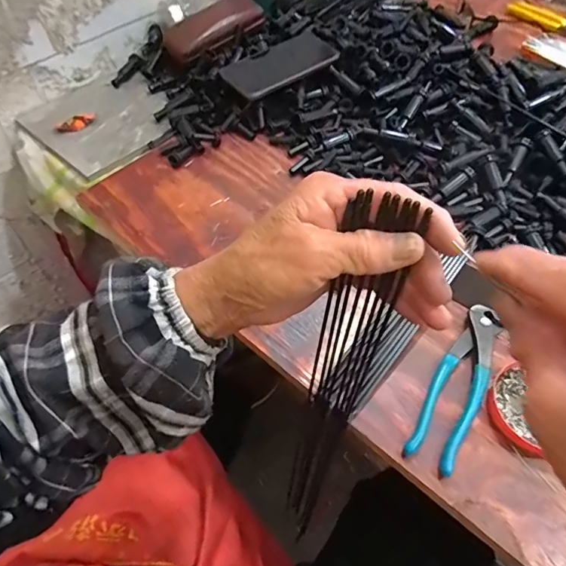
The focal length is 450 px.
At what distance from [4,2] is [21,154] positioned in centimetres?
19.1

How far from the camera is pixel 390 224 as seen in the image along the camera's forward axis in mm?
239

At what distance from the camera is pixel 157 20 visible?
757 millimetres

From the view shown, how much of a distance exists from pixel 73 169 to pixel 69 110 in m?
0.144

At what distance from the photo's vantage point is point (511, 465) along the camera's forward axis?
365 millimetres

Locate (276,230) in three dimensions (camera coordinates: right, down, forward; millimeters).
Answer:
(-3, -27, 232)

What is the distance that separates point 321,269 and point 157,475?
43.4cm

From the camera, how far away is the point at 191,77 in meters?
0.661

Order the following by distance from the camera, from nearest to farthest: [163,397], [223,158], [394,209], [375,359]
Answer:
[394,209], [163,397], [375,359], [223,158]

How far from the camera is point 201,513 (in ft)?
1.743

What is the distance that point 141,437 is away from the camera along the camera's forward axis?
31.6cm

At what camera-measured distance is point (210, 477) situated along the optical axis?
57.2 centimetres

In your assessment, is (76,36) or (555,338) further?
(76,36)

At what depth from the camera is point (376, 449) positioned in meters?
0.375

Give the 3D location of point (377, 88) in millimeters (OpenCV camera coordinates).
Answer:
(131, -272, 629)

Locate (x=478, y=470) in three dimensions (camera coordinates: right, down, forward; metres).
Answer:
(0.157, 0.151, 0.363)

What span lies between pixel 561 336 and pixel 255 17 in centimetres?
70.8

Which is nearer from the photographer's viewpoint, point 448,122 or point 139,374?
point 139,374

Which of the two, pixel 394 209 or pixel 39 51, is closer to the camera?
pixel 394 209

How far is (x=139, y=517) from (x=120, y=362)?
337mm

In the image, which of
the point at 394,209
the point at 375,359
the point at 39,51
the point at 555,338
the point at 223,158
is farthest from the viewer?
the point at 39,51

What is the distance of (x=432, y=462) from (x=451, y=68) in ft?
1.805

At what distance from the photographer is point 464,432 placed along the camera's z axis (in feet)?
1.216
